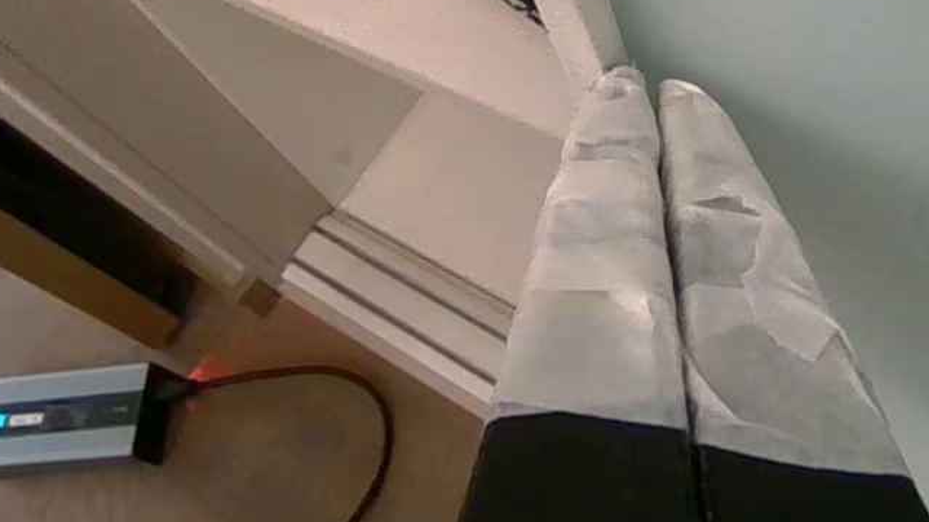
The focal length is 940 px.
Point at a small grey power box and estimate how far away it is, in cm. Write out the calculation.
Position in the image: (76, 418)
Edges: (70, 371), (78, 465)
Span in the image = √((78 − 70)² + (465 − 371)²) = 94 px
True span ≈ 10.5 cm
Depth = focal length × true span / span in the image = 940 × 10.5 / 94 = 105.0 cm
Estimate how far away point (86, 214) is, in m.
1.019
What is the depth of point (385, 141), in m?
1.056
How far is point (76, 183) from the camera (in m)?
1.006
